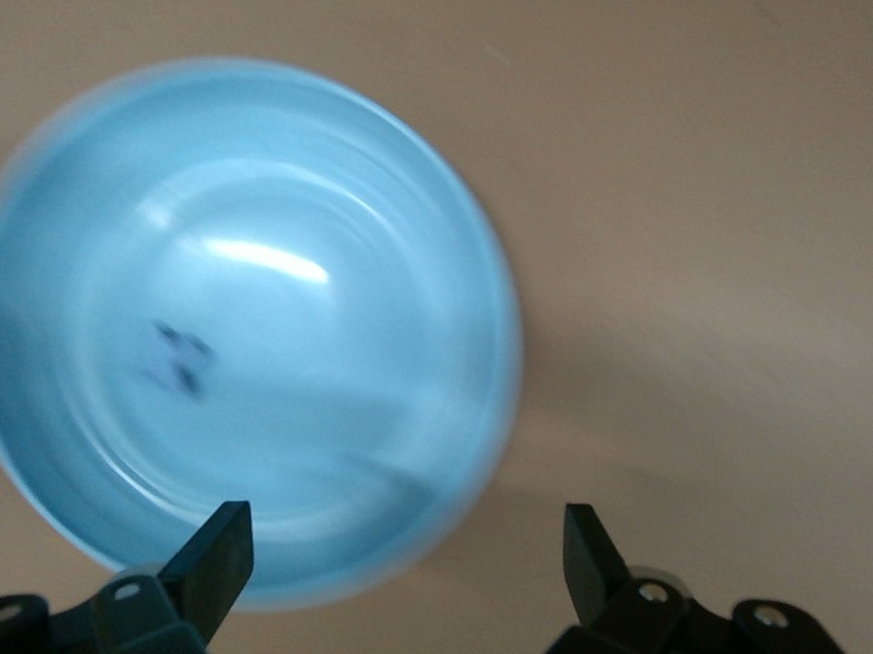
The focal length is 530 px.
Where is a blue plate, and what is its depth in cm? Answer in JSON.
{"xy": [409, 247], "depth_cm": 20.8}
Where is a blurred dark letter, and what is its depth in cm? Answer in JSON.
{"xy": [176, 360], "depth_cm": 21.0}
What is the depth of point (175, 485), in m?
0.215
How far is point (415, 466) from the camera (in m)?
0.213
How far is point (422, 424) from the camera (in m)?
0.214
